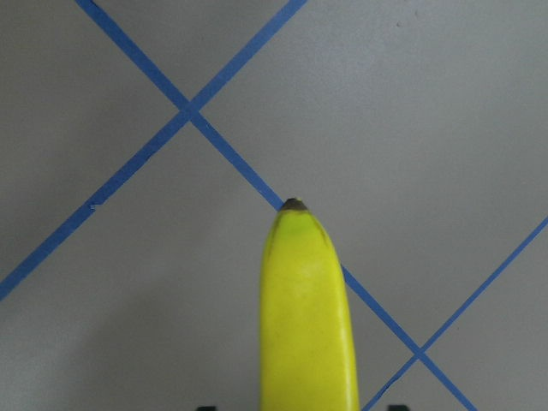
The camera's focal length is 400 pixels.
How far is the banana @ (308, 318) from me, looking through this camera (cm)?
Answer:
14.6 centimeters
How far is the surface at (339, 225) from me, looking through this camera (cm)?
Answer:
39.2 centimeters
How far is the surface at (183, 141) from me, looking through this camera (cm)?
Answer:
31.7 centimeters
How far is the surface at (371, 334) from me, looking through this camera (cm)?
Answer:
45.1 centimeters
